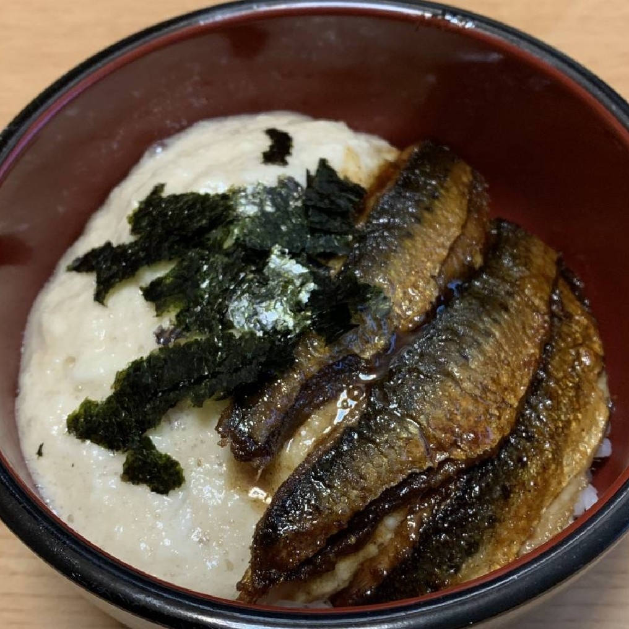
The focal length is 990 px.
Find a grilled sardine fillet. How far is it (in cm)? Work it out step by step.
Pixel: (423, 407)
Endpoints: (243, 595), (555, 252)
Size in pixels = √((555 − 243)² + (595 − 252)²) = 464 px
Physical size ≈ 9.1 cm
Depth = focal length × physical size / size in pixels = 990 × 9.1 / 464 = 19.4 cm
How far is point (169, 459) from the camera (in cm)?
20.0
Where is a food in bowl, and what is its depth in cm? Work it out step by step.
Pixel: (348, 386)
Endpoints: (27, 355), (603, 382)
Size in pixels = √((603 − 27)² + (382 − 355)²) = 577 px
Physical size ≈ 11.8 cm
Depth = focal length × physical size / size in pixels = 990 × 11.8 / 577 = 20.2 cm
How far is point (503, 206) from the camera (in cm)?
26.1
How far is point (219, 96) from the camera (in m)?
0.256
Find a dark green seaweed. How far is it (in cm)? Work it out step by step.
Pixel: (221, 301)
Endpoints: (92, 439), (337, 174)
Size in pixels = √((337 − 92)² + (439 − 174)²) = 361 px
Physical size ≈ 7.6 cm
Depth = focal length × physical size / size in pixels = 990 × 7.6 / 361 = 20.8 cm
